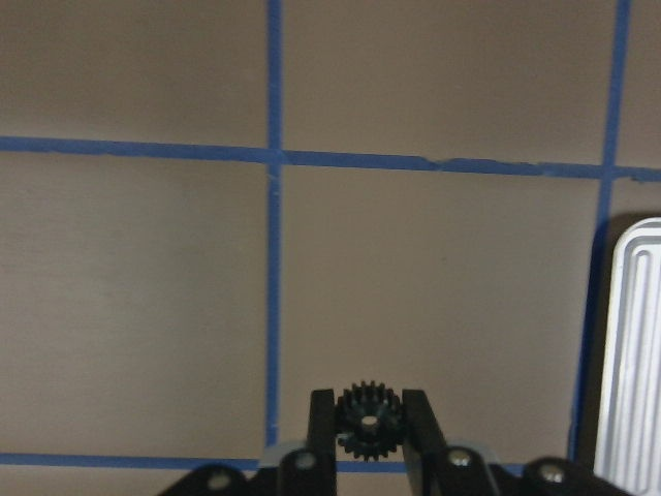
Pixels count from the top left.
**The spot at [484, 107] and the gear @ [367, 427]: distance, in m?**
Around 0.266 meters.

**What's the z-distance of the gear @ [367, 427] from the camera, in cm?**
Around 13.8 centimeters.

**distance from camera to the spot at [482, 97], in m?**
Around 0.334 meters.

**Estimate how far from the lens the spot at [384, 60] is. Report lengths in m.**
Around 0.328 meters.

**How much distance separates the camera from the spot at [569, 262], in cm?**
Around 35.8 centimeters.

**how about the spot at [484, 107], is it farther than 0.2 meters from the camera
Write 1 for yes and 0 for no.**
1

